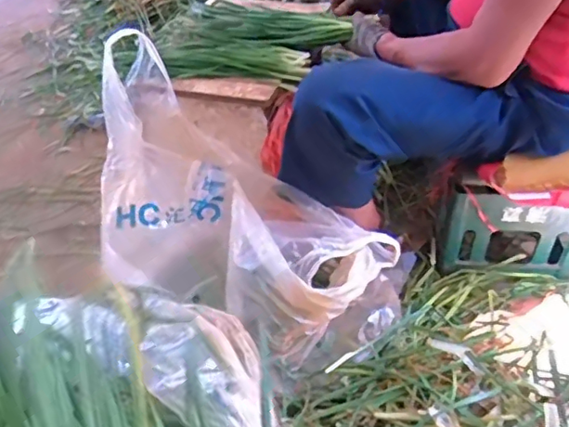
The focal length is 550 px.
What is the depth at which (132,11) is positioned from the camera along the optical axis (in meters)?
2.14

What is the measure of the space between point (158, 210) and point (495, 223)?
0.67m

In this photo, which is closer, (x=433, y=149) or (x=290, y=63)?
(x=433, y=149)

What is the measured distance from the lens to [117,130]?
1.09 meters

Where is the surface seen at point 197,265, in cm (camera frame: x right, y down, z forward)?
(-16.7, 9.8, 104.8)

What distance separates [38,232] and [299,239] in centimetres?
76.3

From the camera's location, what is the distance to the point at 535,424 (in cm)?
71.1

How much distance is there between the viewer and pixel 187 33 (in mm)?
1305

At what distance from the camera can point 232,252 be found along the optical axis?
100.3cm

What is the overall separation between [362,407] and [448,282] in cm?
45.9

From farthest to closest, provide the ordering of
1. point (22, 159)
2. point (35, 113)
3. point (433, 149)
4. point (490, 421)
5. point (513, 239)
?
point (35, 113), point (22, 159), point (513, 239), point (433, 149), point (490, 421)

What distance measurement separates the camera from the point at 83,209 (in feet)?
4.66

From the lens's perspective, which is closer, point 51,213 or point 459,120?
point 459,120

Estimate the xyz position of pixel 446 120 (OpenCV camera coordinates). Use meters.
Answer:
(0.270, -0.155, 0.914)

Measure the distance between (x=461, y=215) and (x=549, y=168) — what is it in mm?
190

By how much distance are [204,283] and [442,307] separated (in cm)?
47.7

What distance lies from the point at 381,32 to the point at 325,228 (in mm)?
402

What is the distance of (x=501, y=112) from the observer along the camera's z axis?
911 mm

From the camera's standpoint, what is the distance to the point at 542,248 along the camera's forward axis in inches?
45.50

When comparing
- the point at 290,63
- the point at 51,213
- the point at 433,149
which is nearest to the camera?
the point at 433,149

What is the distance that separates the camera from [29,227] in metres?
1.38

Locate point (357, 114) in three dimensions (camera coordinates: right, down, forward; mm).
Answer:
(114, -154, 853)

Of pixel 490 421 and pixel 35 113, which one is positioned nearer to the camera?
pixel 490 421
